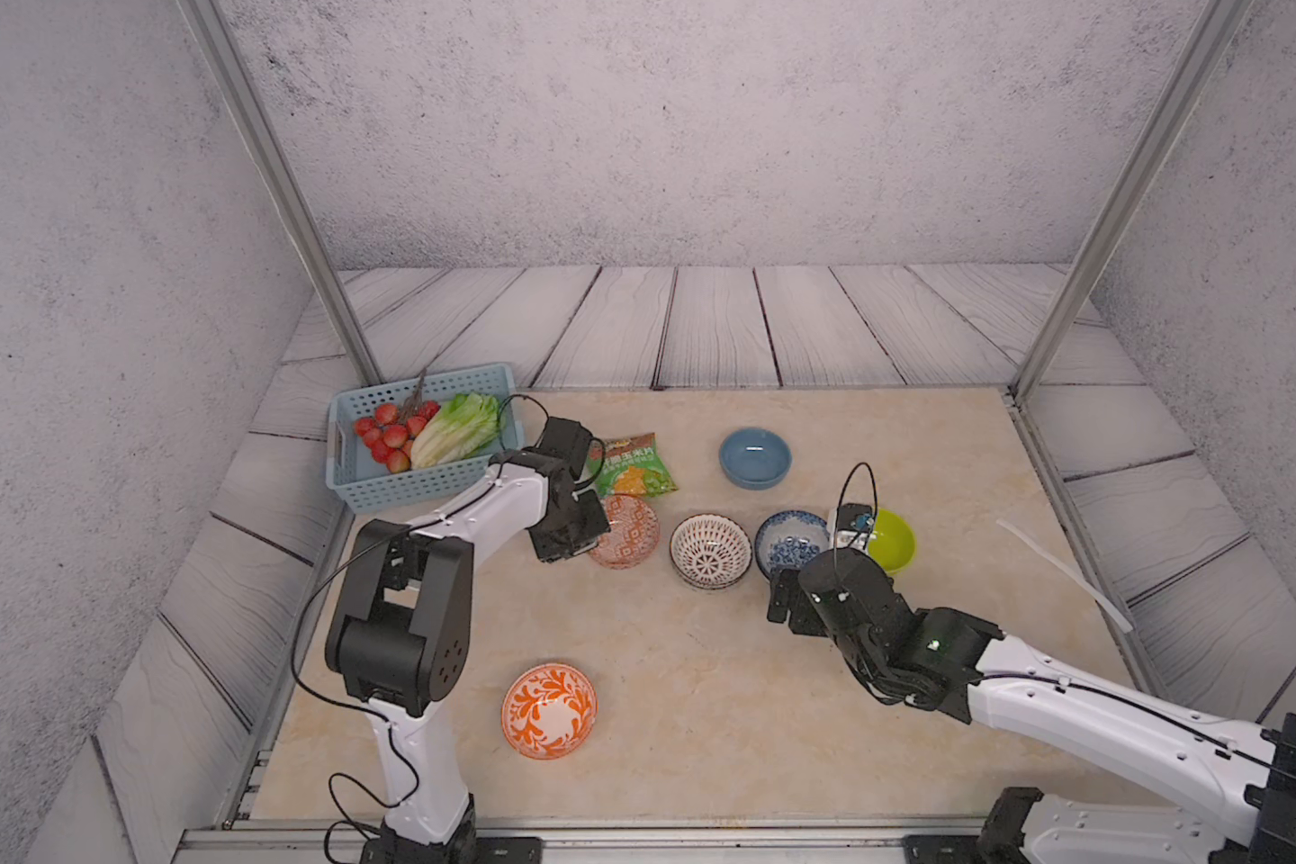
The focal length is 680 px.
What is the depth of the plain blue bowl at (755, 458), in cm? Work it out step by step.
True size: about 11.0 cm
Edge pixels: (721, 458), (789, 458)
Size in pixels = 789 - 721 = 68 px
Distance = focal length * true size / size in pixels = 680 * 11.0 / 68 = 110.0 cm
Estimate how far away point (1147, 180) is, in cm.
94.0
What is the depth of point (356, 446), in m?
1.149
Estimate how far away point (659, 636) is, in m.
0.934
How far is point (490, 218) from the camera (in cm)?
101.9
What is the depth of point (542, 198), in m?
1.000
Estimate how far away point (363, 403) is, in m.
1.150
